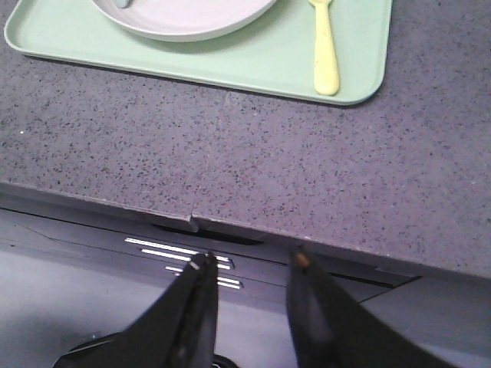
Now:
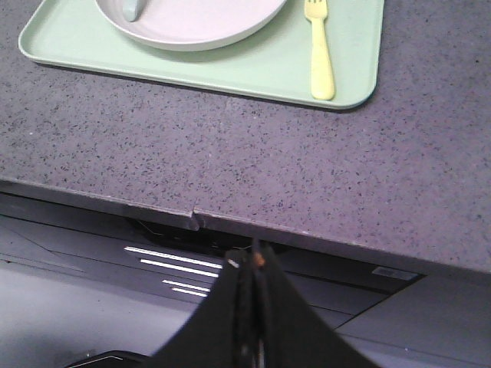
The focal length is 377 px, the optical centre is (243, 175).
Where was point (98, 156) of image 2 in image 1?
[92, 156]
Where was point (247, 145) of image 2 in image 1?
[247, 144]
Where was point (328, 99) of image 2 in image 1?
[332, 94]
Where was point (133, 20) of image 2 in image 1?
[124, 6]
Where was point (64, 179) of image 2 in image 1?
[58, 182]
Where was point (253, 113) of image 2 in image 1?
[253, 109]
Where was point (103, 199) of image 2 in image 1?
[99, 203]
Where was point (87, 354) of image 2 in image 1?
[93, 336]
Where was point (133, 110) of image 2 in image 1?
[127, 107]
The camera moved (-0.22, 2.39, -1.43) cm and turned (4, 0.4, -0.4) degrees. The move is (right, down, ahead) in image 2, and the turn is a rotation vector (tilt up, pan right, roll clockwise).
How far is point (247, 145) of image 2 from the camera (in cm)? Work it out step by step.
Same point in image 1: (247, 144)
Lens distortion: small
Corrected for the turn = (247, 144) rotated by (-4, -0.4, 0.4) degrees = (244, 170)
Parallax in y = 170 − 145 = 25 px
Pixels from centre = 170 − 175 = -5 px
Depth = (focal length × move down − pixels from centre × move ahead) ÷ parallax = (377 × 2.39 − (-5) × (-1.43)) ÷ 25 = (901.03 − 7.15) ÷ 25 = 893.88 ÷ 25 = 35.8 cm
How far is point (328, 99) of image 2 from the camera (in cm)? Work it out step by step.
Same point in image 1: (332, 94)
Lens distortion: small
Corrected for the turn = (332, 94) rotated by (-4, -0.4, 0.4) degrees = (329, 122)
Parallax in y = 122 − 99 = 23 px
Pixels from centre = 122 − 175 = -53 px
Depth = (focal length × move down − pixels from centre × move ahead) ÷ parallax = (377 × 2.39 − (-53) × (-1.43)) ÷ 23 = (901.03 − 75.79) ÷ 23 = 825.24 ÷ 23 = 35.9 cm
